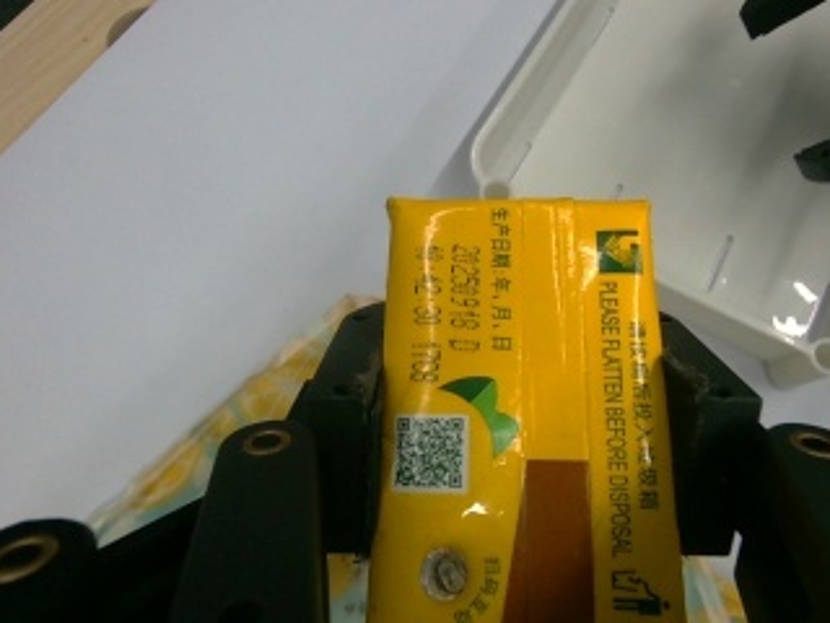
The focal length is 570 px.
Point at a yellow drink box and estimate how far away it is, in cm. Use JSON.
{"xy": [527, 533], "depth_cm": 7.4}
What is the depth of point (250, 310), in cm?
28.4
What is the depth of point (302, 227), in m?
0.302
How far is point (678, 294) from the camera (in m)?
0.253
